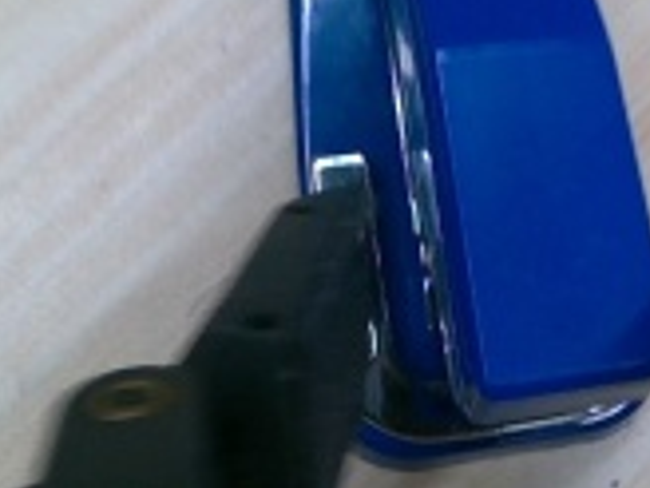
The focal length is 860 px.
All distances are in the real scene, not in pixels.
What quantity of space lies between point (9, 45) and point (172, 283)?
52 millimetres

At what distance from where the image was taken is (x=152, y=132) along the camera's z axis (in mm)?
158

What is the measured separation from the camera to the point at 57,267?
0.154m

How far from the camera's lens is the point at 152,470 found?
0.224ft

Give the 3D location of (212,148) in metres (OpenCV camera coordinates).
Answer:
(-0.019, -0.017, 0.157)

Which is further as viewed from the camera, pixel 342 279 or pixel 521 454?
pixel 521 454

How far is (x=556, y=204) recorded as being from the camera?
7.9cm

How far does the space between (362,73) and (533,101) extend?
58mm

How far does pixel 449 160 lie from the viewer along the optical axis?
0.265 ft

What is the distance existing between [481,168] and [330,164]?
58 millimetres

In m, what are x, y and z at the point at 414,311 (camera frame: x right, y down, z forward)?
(0.011, 0.008, 0.106)

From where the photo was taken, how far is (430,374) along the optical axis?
0.343 ft

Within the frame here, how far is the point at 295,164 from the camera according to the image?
0.155 m

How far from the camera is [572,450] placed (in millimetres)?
142

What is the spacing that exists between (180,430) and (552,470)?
0.088m

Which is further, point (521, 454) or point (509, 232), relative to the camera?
point (521, 454)

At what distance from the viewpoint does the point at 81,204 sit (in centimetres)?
15.6

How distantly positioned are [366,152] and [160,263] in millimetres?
43

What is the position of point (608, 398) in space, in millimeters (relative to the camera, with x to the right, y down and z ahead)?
(27, 15, 78)

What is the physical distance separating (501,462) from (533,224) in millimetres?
76

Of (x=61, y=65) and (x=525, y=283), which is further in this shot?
(x=61, y=65)
